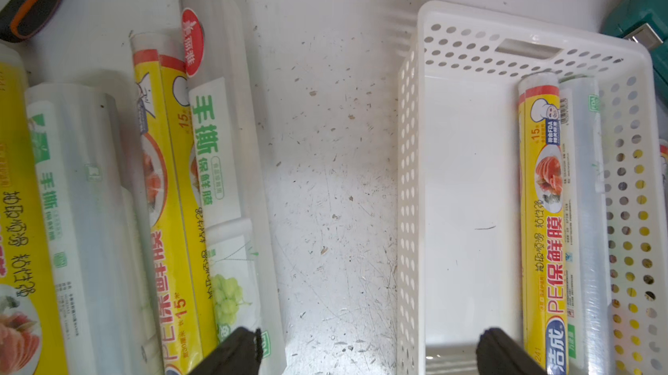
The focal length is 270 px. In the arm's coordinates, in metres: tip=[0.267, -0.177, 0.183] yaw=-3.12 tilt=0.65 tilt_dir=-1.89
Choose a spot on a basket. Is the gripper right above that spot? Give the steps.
Basket: pixel (475, 50)
Going straight down, the gripper lands at: (325, 269)
Offset right in the image ≈ 0.141 m
Offset up in the image ≈ 0.205 m
Image right, in the arm's axes = (cos(yaw), sin(yaw)) = (cos(-3.12), sin(-3.12)) = (-1.000, -0.022)
Image up, in the arm's axes = (-sin(yaw), cos(yaw)) = (0.022, -1.000)
Move = offset right × image right + offset up × image up = 0.141 × (-1.000, -0.022) + 0.205 × (0.022, -1.000) = (-0.136, -0.208) m
Target = tip + move = (0.267, -0.177) + (-0.136, -0.208) = (0.131, -0.385) m
Length of the move = √((-0.136)² + (-0.208)²) = 0.249 m
Lined up (within 0.02 m)? 0.249 ≥ 0.02, so no
